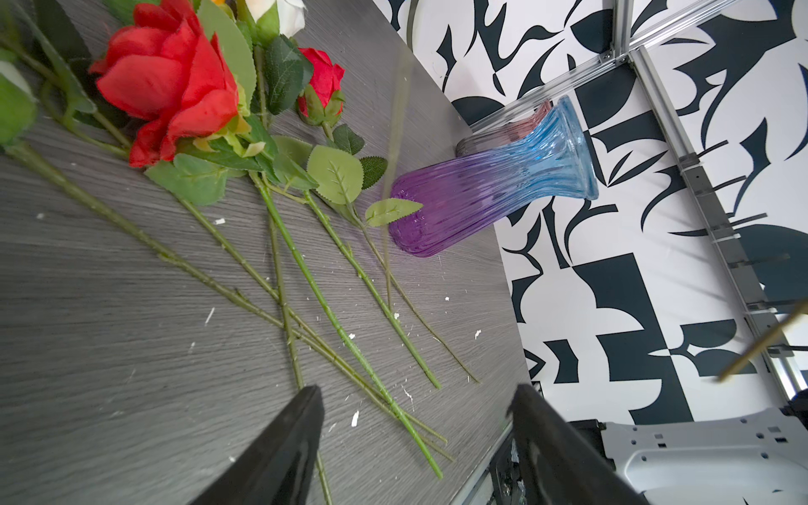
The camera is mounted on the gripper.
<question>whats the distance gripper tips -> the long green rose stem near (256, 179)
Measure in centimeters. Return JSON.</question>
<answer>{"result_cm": 19.6}</answer>
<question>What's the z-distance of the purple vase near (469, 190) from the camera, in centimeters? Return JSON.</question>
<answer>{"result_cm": 31.5}</answer>
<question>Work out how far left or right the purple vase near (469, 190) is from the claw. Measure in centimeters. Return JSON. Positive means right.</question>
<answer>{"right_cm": 6.5}</answer>
